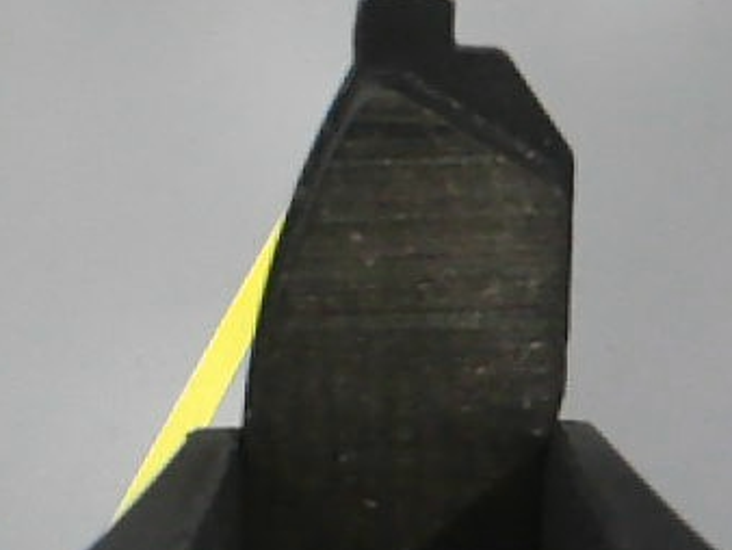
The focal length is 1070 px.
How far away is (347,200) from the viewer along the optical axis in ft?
0.386

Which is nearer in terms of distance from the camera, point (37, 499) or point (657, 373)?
point (37, 499)

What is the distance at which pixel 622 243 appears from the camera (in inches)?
63.14

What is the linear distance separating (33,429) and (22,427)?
0.016 metres

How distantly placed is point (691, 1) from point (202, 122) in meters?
0.997

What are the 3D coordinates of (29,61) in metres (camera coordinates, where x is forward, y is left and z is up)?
(2.078, 0.650, 0.413)

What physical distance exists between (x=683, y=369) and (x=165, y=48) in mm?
1185

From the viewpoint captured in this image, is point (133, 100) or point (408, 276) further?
point (133, 100)

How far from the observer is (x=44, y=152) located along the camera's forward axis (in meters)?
1.852

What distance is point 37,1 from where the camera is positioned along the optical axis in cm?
225.2

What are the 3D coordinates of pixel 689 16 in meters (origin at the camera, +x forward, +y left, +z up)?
(2.060, -0.629, 0.505)

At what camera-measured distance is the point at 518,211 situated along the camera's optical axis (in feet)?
0.388

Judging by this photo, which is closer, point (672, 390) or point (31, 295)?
point (672, 390)

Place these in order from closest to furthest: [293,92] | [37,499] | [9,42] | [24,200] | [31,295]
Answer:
[37,499]
[31,295]
[24,200]
[293,92]
[9,42]

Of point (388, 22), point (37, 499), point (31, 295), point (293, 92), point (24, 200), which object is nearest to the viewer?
point (388, 22)

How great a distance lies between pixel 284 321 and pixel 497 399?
0.026 meters

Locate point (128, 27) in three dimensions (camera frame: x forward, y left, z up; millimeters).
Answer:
(2149, 476, 499)

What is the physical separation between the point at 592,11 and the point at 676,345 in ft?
2.902

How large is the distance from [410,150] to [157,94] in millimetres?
1914

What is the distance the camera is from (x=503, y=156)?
0.385 ft

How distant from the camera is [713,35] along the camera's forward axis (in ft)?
6.578

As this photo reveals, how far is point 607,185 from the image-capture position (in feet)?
5.593

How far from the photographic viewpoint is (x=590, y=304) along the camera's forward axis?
1.512 meters
